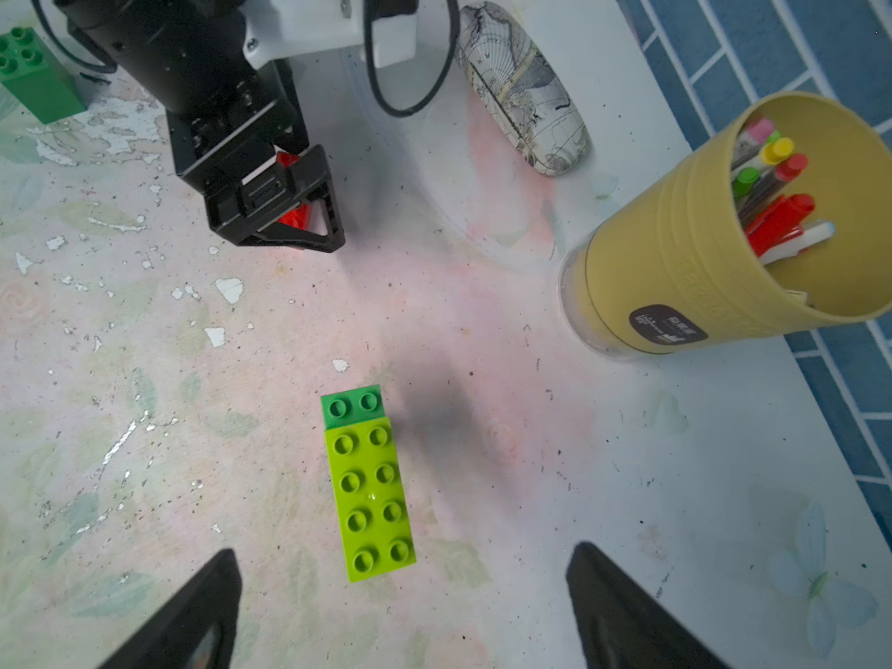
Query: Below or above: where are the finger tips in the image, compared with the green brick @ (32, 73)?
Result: below
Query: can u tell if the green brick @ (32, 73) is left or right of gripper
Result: left
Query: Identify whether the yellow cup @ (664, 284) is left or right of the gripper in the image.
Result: right
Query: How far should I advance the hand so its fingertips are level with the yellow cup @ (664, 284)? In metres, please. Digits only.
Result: 0.16
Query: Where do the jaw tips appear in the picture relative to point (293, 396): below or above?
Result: below
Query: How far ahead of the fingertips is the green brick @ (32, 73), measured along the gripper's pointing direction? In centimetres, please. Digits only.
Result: 24
